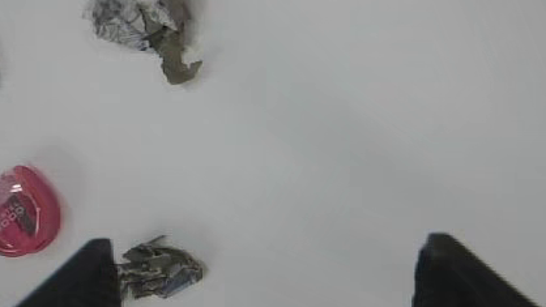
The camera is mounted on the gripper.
Which way, and how far, should the hand shift sideways to be centered on the paper ball? Answer: left by 46 mm
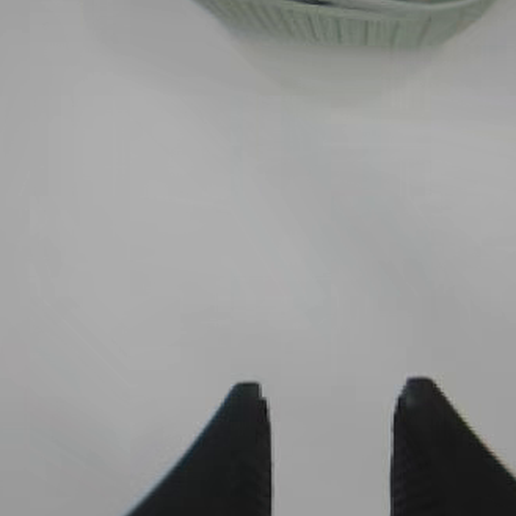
Which way, and how far, should the hand shift sideways to be centered on the grey-green basket @ (x=345, y=14)? Answer: right by 10 mm
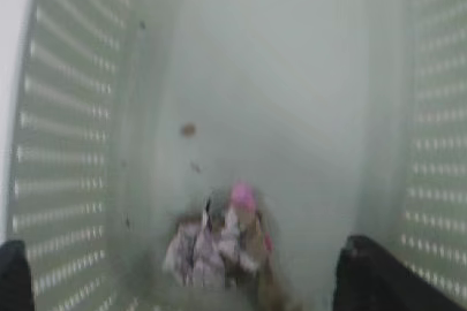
Which way, and how far, should the hand shift sideways to be centered on the crumpled paper @ (x=219, y=245)? Answer: right by 17 mm
